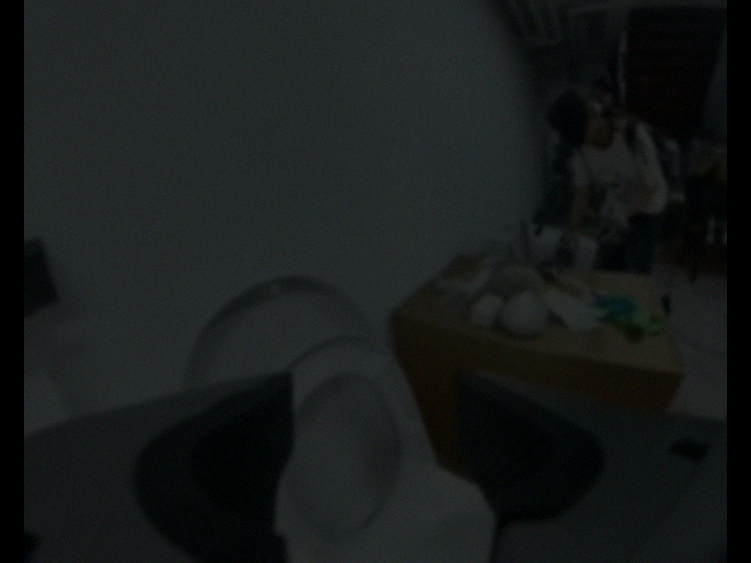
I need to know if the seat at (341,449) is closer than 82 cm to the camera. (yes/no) Yes.
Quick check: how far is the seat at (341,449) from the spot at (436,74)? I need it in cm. ~126.6 cm
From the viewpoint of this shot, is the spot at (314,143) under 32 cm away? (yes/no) No.
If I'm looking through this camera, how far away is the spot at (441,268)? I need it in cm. Close to 107.7 cm.
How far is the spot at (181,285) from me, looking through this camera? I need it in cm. The depth is 39.2 cm.
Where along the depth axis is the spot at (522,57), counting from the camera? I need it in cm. Estimated at 220.1 cm.
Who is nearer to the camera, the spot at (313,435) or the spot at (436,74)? The spot at (313,435) is in front.
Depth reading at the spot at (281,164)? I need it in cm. 49.2 cm from the camera.
